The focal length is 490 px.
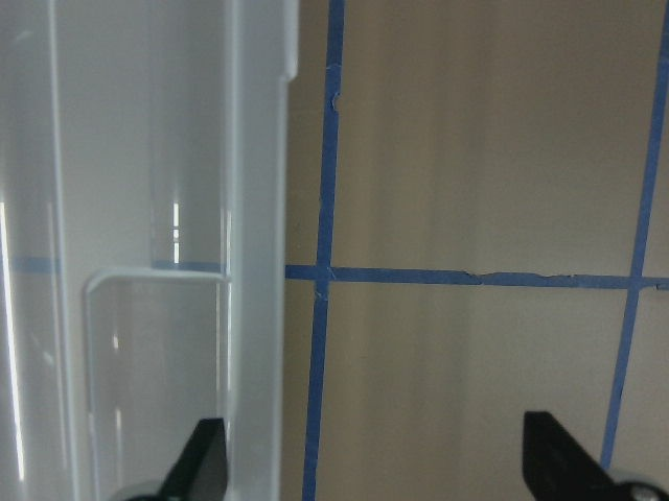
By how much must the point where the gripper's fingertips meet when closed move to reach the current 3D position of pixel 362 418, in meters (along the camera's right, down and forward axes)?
(0.007, 0.066, 0.198)

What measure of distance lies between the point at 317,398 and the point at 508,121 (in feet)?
0.777

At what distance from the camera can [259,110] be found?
312mm

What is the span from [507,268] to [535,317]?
45 millimetres

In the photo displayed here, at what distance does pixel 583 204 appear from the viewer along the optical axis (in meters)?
0.352

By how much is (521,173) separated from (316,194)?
0.145m

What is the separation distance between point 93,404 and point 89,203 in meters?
0.137

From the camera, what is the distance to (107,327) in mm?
322

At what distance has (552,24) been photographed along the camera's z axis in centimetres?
32.7

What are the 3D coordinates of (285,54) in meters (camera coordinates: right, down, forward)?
(-0.032, -0.124, 0.308)

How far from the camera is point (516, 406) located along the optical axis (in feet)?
1.227

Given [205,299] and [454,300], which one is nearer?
[205,299]

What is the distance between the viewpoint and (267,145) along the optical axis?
0.316 m

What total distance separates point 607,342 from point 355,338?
0.649 feet

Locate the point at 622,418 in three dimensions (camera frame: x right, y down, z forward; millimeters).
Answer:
(229, 135, 389)

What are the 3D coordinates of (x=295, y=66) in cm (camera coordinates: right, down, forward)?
(-2.6, -11.8, 31.0)

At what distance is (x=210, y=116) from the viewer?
308 mm

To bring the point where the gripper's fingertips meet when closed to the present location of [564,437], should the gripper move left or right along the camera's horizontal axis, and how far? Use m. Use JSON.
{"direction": "right", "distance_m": 0.048}

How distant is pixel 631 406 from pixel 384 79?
32.2cm

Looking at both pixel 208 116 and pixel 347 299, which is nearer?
pixel 208 116

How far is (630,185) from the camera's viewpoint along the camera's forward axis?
0.355 meters

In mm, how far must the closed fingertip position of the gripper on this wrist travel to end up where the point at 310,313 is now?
182

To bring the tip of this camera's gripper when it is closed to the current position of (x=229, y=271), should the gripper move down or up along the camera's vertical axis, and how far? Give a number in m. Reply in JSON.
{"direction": "up", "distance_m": 0.043}

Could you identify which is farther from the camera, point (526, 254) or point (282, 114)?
point (526, 254)

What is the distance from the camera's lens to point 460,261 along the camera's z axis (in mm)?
348
